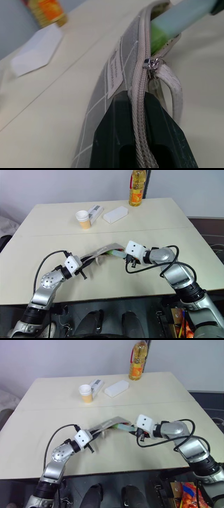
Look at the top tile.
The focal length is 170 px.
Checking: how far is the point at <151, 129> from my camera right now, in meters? Approx. 0.064 meters.
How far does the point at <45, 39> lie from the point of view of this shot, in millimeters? Approx. 415 millimeters.
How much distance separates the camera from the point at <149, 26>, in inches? Approx. 4.6 inches.
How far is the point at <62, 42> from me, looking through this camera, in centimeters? Approx. 47.1 centimeters.
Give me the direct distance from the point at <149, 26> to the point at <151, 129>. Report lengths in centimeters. Approx. 7.7 centimeters.
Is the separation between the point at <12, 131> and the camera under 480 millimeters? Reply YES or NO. YES.
